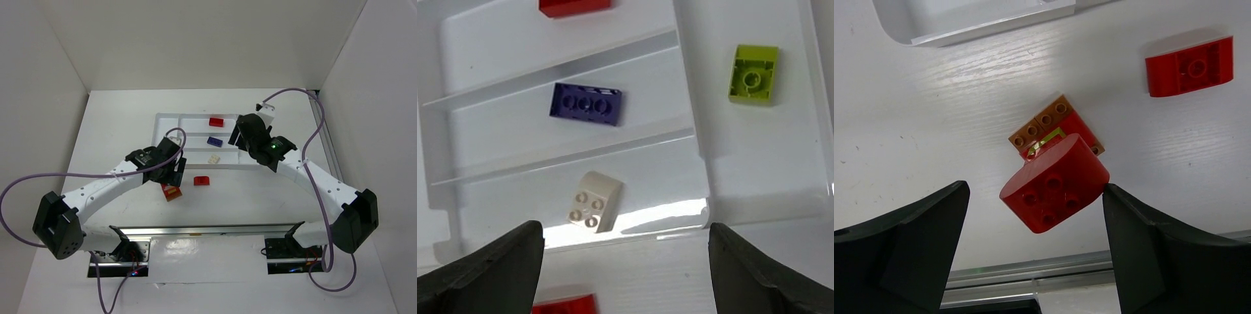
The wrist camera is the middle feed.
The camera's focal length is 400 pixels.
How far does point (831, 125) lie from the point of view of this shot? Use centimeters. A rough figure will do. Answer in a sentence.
From the viewpoint of this photo, point (831, 125) is 30 centimeters away.
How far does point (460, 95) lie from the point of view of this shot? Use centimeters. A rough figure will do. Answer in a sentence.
From the viewpoint of this photo, point (460, 95) is 40 centimeters away.
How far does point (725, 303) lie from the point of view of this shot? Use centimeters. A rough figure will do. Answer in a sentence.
From the viewpoint of this photo, point (725, 303) is 12 centimeters away.
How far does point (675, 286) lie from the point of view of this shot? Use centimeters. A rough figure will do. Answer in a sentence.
From the viewpoint of this photo, point (675, 286) is 33 centimeters away.
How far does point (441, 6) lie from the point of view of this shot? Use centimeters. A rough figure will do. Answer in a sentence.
From the viewpoint of this photo, point (441, 6) is 43 centimeters away.
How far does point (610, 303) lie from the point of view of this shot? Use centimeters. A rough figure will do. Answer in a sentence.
From the viewpoint of this photo, point (610, 303) is 35 centimeters away.
